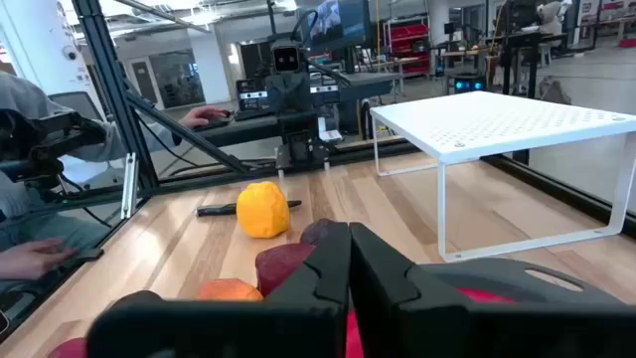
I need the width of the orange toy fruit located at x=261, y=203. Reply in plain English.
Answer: About 3.0 inches, judging by the image.
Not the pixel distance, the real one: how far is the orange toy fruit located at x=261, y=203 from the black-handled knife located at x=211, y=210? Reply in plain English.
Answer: Somewhere around 7.0 inches.
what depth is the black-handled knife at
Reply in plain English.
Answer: I'd estimate 23.6 inches.
